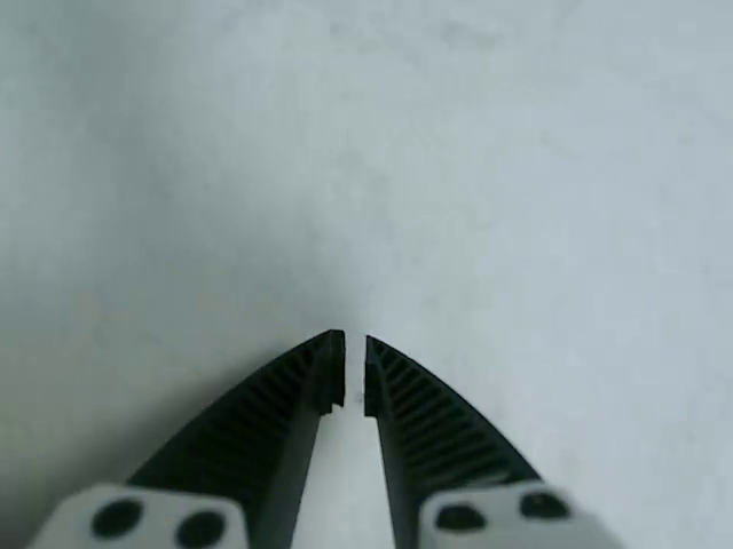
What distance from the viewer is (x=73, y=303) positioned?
131 mm

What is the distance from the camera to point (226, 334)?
0.440 ft

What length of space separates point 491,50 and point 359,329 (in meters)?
0.089

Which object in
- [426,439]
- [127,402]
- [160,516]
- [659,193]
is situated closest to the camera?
[160,516]

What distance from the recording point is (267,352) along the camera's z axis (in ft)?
0.442

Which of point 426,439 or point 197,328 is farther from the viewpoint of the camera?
point 197,328

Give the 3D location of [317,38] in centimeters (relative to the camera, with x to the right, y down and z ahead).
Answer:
(-1.7, -6.6, 14.4)

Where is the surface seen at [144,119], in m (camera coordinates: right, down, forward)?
(-0.061, -0.041, 0.137)

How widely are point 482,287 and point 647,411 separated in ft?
0.189

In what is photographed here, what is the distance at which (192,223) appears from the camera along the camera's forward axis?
0.136 metres

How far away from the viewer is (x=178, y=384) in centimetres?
13.2

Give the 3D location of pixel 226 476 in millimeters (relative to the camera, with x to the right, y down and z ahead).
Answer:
(-25, 33, 85)

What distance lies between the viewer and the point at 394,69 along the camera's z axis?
5.72 inches

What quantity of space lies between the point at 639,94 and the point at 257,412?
0.139m

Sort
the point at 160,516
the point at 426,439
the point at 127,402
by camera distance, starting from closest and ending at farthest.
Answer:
the point at 160,516, the point at 426,439, the point at 127,402

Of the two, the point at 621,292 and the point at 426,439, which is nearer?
the point at 426,439

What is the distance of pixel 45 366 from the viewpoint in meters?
0.129

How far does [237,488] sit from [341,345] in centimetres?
4.8

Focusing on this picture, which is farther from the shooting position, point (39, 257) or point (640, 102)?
point (640, 102)

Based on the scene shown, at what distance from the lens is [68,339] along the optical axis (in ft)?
0.427

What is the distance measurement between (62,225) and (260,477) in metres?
0.090

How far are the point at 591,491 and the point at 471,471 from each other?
7.2 centimetres

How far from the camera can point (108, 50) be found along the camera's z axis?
138mm
